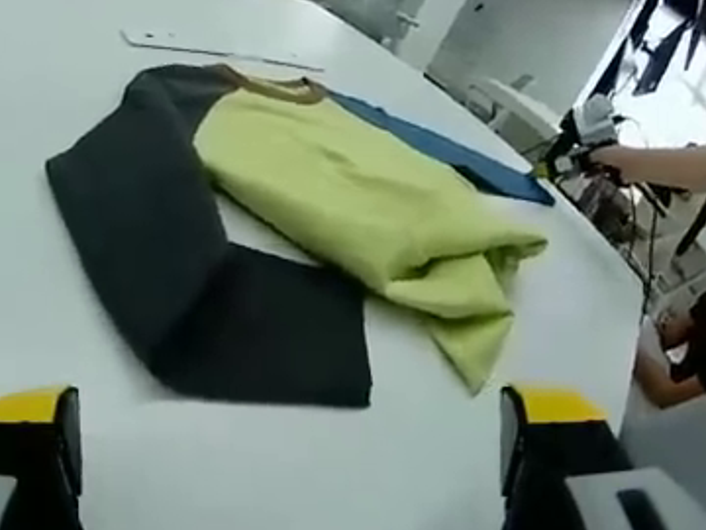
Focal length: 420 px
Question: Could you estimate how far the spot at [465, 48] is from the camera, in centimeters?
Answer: 462 cm

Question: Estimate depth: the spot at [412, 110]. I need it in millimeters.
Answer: 610 mm

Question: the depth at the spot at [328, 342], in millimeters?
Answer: 205 mm

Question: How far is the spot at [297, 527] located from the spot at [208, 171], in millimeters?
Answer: 201 mm

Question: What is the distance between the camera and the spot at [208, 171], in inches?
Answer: 9 in

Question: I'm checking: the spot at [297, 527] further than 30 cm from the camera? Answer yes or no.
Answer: no

